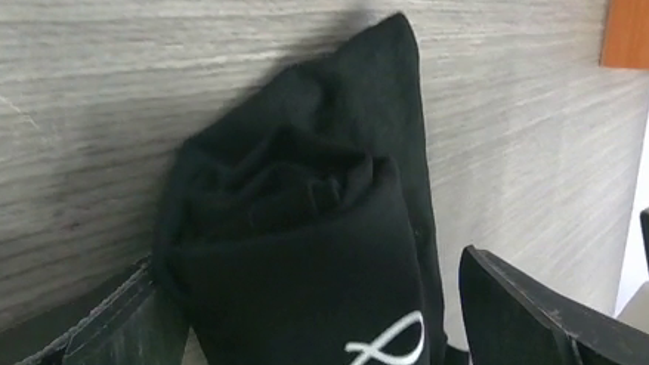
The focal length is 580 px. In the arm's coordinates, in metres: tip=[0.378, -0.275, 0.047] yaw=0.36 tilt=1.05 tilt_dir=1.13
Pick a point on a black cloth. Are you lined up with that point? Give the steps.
Black cloth: pixel (296, 246)
Spot straight below the gripper: (325, 260)
Offset right in the image ≈ -0.022 m
Offset up in the image ≈ 0.012 m
Image right, in the arm's axes = (cos(yaw), sin(yaw)) = (cos(0.36), sin(0.36)) = (0.936, 0.352)
Image up, in the arm's axes = (-sin(yaw), cos(yaw)) = (-0.352, 0.936)
Move = offset right * image right + offset up * image up = -0.022 * (0.936, 0.352) + 0.012 * (-0.352, 0.936) = (-0.025, 0.003) m
Goal = tip + move = (0.378, -0.275) + (-0.025, 0.003) = (0.353, -0.272) m
Length of the move = sqrt((-0.025)^2 + 0.003^2) = 0.025 m
Lined up (within 0.02 m)? 0.025 >= 0.02, so no
